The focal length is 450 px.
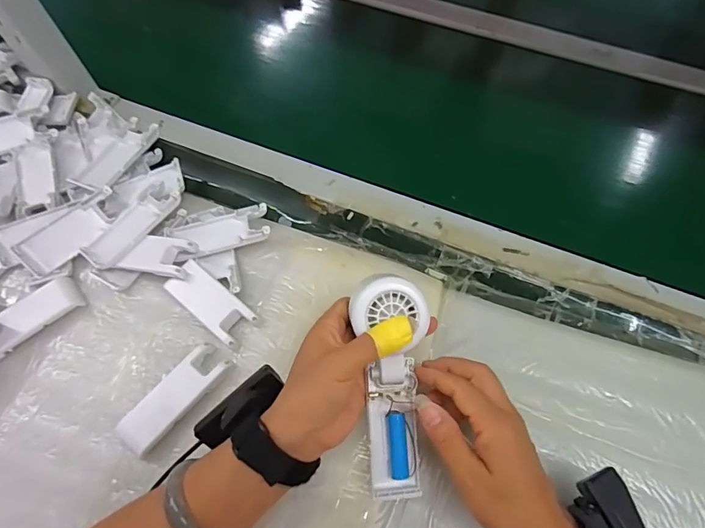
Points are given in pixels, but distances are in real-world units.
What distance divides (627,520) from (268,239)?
0.39m

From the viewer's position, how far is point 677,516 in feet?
1.10

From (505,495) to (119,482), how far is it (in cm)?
30.8

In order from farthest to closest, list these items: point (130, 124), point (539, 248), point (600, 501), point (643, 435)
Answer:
1. point (130, 124)
2. point (539, 248)
3. point (643, 435)
4. point (600, 501)

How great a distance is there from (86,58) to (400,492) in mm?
1326

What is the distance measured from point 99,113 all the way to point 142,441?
1.259 feet

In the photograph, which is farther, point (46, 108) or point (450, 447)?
point (46, 108)

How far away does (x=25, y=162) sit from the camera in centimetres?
52.2

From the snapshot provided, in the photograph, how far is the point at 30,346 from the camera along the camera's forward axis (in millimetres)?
440

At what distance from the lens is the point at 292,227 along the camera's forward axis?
496mm

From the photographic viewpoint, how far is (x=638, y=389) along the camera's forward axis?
0.38 m

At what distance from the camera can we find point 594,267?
451mm

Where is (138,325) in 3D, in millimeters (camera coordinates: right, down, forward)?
(-203, 61, 448)

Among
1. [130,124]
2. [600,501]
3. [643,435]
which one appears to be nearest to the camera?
[600,501]

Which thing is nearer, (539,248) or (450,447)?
(450,447)

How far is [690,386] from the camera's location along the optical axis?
378mm

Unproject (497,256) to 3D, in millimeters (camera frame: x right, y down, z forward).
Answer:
(153, -7, 464)

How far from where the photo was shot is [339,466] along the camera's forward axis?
36.2 centimetres

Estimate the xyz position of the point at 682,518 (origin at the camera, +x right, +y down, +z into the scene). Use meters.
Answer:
(0.267, 0.206, 0.334)

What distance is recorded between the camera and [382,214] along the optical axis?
49.4 centimetres

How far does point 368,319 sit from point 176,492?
17.5cm

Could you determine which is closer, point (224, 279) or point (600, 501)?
point (600, 501)

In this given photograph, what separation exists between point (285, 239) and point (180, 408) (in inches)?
7.39
